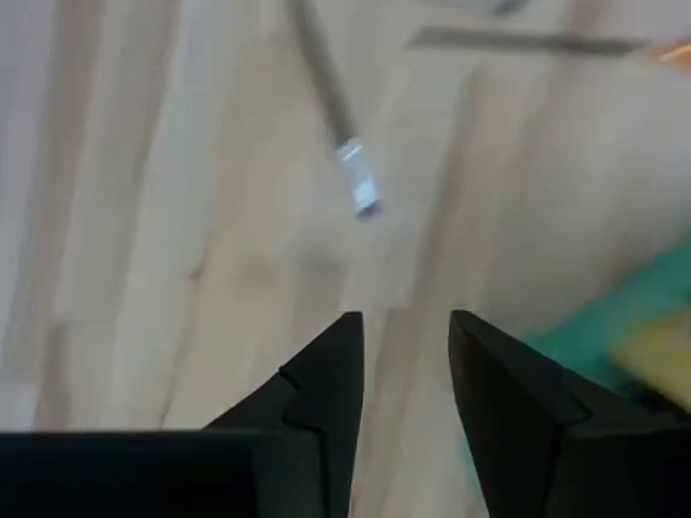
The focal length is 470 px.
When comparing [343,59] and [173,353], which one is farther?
[173,353]

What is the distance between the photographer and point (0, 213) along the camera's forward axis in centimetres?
30.0

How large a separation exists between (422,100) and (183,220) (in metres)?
0.164

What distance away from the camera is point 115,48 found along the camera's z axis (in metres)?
0.286

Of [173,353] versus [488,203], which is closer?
[488,203]

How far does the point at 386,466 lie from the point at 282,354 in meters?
0.100

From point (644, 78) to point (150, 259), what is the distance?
322 mm

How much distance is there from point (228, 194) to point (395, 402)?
167mm

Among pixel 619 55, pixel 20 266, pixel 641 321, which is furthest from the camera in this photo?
pixel 20 266

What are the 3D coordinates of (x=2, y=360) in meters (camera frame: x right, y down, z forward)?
(-0.219, 0.065, 0.310)

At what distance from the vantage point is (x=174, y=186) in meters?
0.292

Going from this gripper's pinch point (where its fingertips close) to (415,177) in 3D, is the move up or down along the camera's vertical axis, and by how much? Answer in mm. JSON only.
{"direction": "up", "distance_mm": 67}

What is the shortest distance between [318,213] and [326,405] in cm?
22.9

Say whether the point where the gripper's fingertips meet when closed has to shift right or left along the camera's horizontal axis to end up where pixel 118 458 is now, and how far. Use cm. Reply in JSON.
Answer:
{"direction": "left", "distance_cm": 3.3}

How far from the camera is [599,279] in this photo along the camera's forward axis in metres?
0.281

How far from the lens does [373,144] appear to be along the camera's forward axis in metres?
0.282

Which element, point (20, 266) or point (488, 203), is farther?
point (20, 266)

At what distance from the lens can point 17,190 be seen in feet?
0.979

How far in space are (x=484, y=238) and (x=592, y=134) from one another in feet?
0.297

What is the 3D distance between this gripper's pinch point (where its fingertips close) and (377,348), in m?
0.190

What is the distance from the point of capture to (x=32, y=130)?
29.4cm

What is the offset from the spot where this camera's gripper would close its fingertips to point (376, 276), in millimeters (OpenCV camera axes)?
(2, -7, 181)

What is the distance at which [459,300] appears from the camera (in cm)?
28.8

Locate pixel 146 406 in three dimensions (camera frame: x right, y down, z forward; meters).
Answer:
(-0.128, 0.095, 0.307)

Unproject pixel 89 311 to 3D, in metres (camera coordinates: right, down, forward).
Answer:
(-0.161, 0.033, 0.304)

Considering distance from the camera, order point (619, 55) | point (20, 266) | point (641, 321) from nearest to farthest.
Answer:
point (641, 321) < point (619, 55) < point (20, 266)

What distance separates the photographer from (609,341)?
0.245m
